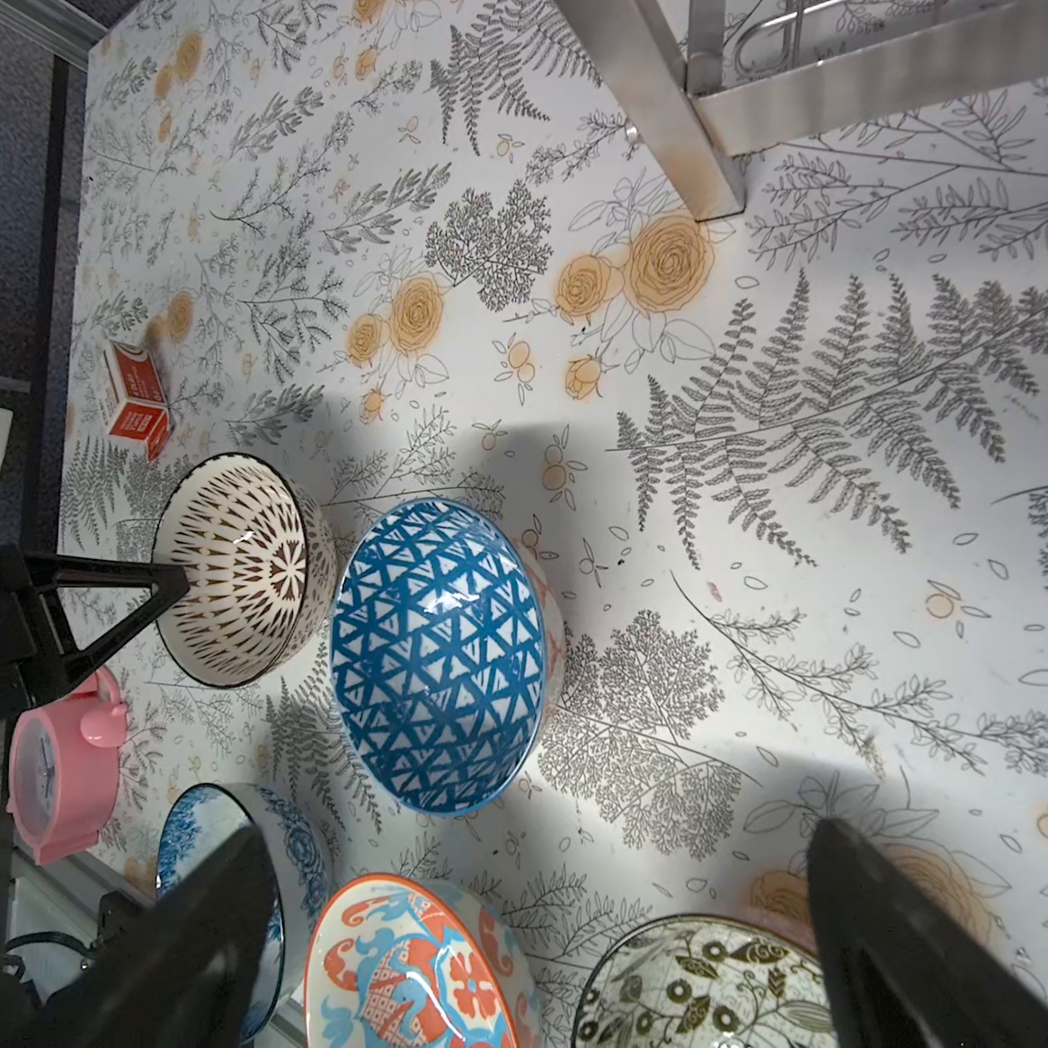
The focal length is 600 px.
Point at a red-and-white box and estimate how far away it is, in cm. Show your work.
Pixel: (134, 402)
Edge pixels: (135, 443), (138, 349)
Apparent size = sqrt((138 - 135)^2 + (443 - 349)^2) = 94 px
True size ≈ 7.2 cm
Distance from the camera = focal length * true size / apparent size = 600 * 7.2 / 94 = 46.0 cm
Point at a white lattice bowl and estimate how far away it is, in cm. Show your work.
Pixel: (248, 537)
Edge pixels: (163, 641), (308, 497)
Apparent size = sqrt((308 - 163)^2 + (641 - 497)^2) = 204 px
True size ≈ 11.1 cm
Distance from the camera = focal length * true size / apparent size = 600 * 11.1 / 204 = 32.6 cm
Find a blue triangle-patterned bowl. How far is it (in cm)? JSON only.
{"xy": [446, 634], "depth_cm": 29.5}
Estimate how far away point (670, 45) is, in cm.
17.5
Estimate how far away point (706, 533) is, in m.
0.243
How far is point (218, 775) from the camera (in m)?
0.413
